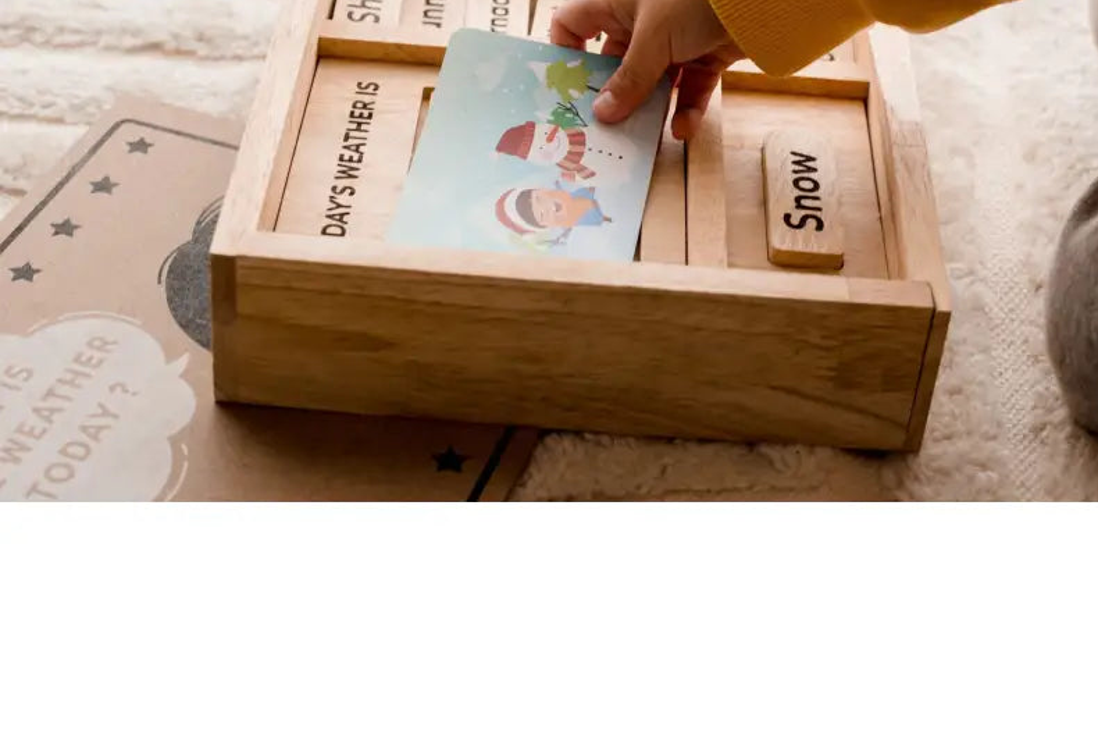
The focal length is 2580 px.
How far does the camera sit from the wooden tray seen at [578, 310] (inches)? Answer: Looks like 32.0 inches.
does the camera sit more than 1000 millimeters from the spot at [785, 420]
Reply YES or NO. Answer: NO
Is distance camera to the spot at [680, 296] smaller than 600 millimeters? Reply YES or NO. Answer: NO
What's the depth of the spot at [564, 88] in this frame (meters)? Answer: About 0.890 meters from the camera.
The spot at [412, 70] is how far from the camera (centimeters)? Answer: Roughly 91.5 centimeters from the viewpoint.
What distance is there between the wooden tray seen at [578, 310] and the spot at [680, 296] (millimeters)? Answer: ~33 millimeters
